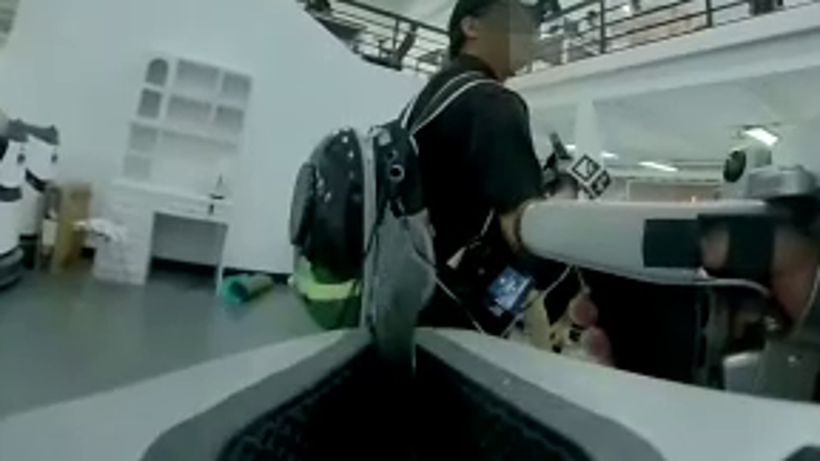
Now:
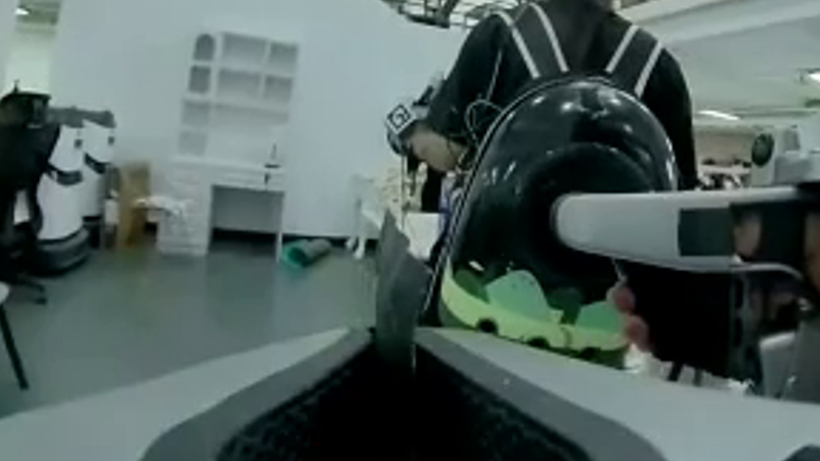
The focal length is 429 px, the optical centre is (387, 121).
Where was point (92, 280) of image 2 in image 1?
[25, 302]
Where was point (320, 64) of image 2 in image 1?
[272, 97]
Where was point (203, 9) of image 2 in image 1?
[159, 33]
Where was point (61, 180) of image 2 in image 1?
[0, 196]
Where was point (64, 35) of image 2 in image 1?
[15, 44]
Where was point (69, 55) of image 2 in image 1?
[19, 66]
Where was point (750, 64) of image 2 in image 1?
[689, 118]
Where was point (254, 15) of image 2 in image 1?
[210, 43]
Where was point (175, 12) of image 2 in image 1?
[131, 33]
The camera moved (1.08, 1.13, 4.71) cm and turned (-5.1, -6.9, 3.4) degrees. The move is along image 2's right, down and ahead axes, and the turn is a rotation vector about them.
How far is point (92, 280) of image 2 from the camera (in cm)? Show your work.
In image 1: (25, 302)
Lens distortion: too large to triangulate
Estimated depth ≈ 269.4 cm
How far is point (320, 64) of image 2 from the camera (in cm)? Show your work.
In image 1: (272, 97)
Lens distortion: small
With the camera's turn undone = (272, 97) rotated by (5.1, 6.9, -3.4) degrees = (323, 65)
Shift in x = 323 - 320 = 3 px, too small to triangulate
Estimated depth ≈ 448.3 cm
